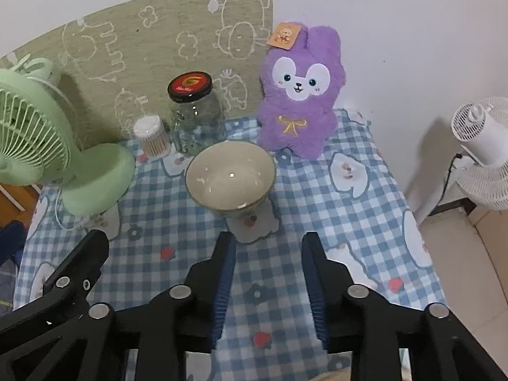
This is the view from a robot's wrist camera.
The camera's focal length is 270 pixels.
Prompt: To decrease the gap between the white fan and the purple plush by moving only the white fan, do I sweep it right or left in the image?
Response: left

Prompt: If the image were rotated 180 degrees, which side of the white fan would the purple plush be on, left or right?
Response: right

